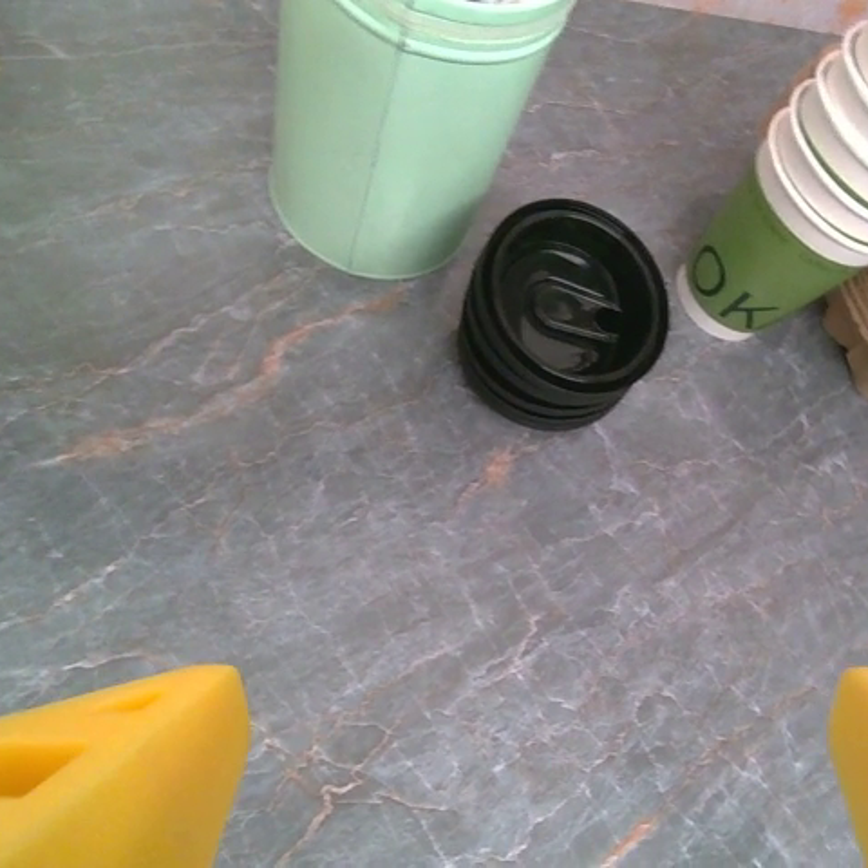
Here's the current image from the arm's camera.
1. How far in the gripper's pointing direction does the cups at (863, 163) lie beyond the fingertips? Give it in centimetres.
24.6
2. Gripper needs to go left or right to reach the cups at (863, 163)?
right
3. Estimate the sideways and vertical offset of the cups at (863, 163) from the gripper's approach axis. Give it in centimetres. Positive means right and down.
13.4, -4.6
